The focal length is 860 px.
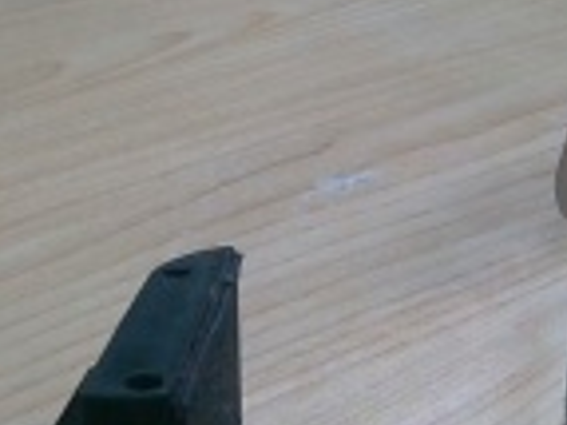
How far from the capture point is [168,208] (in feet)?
0.765

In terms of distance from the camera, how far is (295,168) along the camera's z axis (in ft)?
0.820

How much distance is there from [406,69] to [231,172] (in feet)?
0.293

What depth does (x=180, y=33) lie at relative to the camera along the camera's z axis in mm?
326

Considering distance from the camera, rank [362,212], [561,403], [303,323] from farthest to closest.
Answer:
[362,212], [303,323], [561,403]

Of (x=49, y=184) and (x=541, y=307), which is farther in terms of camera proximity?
(x=49, y=184)

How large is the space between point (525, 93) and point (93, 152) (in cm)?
14.3

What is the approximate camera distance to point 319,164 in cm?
25.3

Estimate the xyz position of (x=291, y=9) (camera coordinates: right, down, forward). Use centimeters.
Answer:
(0.4, -7.9, 34.6)

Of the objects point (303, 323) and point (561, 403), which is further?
point (303, 323)

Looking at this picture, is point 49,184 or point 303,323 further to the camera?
point 49,184

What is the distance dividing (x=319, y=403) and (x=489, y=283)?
0.190 feet

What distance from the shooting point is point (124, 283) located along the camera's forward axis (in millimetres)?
207

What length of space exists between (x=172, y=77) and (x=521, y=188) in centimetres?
12.4

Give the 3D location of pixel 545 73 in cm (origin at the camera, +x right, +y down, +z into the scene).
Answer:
(9.3, -4.9, 30.4)

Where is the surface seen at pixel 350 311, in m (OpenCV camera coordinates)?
(0.016, 0.023, 0.200)

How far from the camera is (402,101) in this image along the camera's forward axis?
286 mm

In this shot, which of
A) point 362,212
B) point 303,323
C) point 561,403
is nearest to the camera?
point 561,403

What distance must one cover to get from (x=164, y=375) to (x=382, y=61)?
0.249 m

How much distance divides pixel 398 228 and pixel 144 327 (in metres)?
0.150

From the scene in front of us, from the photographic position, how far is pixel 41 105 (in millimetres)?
280

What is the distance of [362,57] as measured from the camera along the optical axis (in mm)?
312

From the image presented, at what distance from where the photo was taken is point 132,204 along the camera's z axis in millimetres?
235
